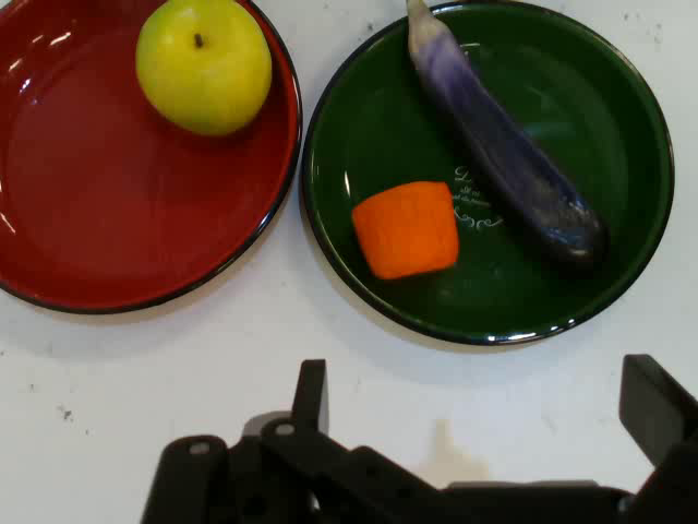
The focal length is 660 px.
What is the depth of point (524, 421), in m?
0.403
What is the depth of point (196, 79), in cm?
39.6
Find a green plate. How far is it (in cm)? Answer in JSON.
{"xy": [612, 131], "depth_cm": 43.5}
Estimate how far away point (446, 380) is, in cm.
41.2
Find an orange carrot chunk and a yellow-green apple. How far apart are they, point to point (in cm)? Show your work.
Orange carrot chunk: pixel (406, 229), depth ≈ 37.8 cm
Yellow-green apple: pixel (204, 64), depth ≈ 39.7 cm
Difference across the image ≈ 15.5 cm
Depth difference = 39.7 − 37.8 = 1.9 cm
Distance = √(difference across the image² + depth difference²) = √(15.5² + 1.9²) = 15.6 cm
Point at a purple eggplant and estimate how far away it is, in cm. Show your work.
Location: (502, 143)
Edge pixels: (408, 33), (592, 264)
Apparent size = √((592 − 408)² + (264 − 33)²) = 295 px
Real size ≈ 18.6 cm
Distance from the camera = focal length × real size / apparent size = 660 × 18.6 / 295 = 41.6 cm
